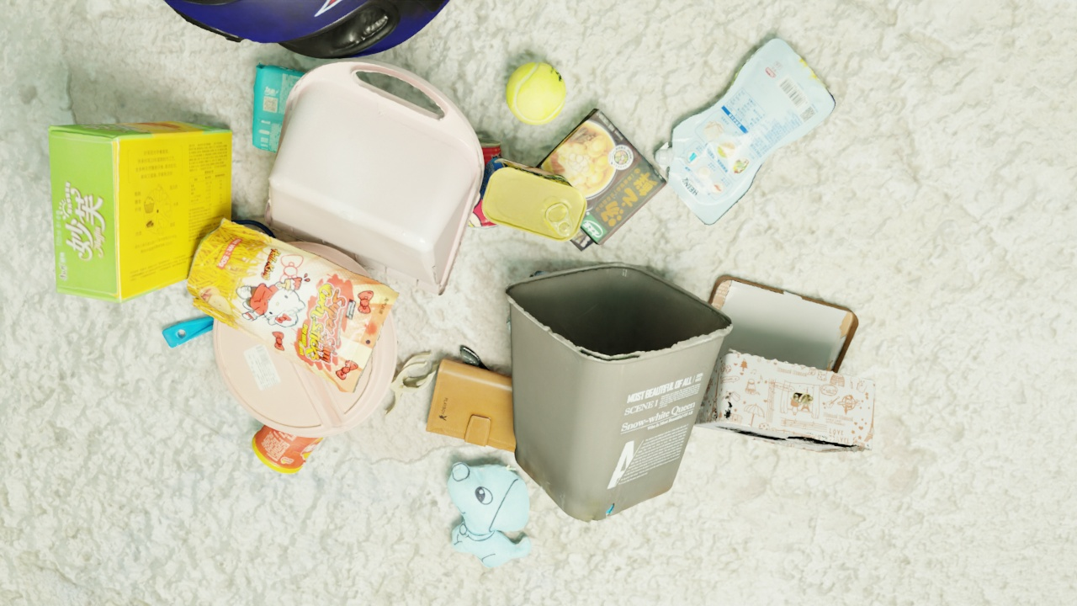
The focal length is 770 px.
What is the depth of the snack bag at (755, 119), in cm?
85.0
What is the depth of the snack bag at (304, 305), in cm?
83.5
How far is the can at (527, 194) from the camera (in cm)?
79.5
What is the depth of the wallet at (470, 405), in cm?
95.4
